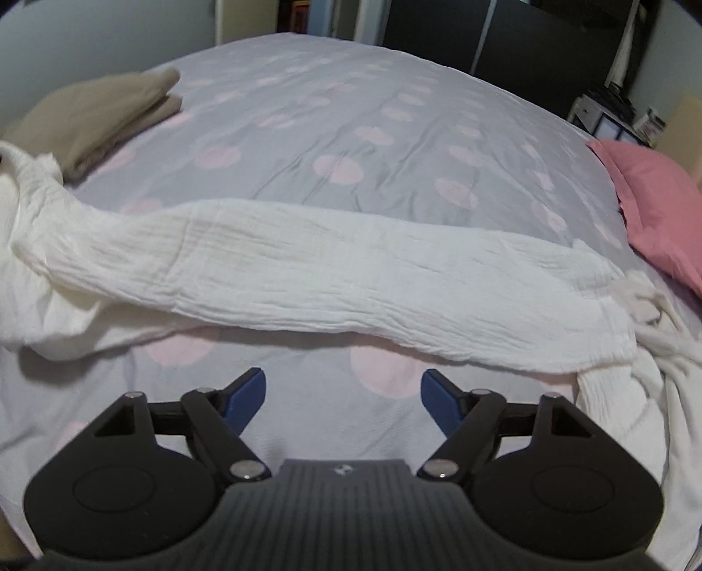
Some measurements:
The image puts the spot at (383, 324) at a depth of twenty-seven centimetres.
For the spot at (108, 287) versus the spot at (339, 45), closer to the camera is the spot at (108, 287).
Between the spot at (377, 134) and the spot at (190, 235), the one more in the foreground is the spot at (190, 235).
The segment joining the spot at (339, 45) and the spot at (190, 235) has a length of one hundred twenty-six centimetres.
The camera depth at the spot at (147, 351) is twenty-three centimetres.
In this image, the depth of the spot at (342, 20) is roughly two hundred fifty-four centimetres.
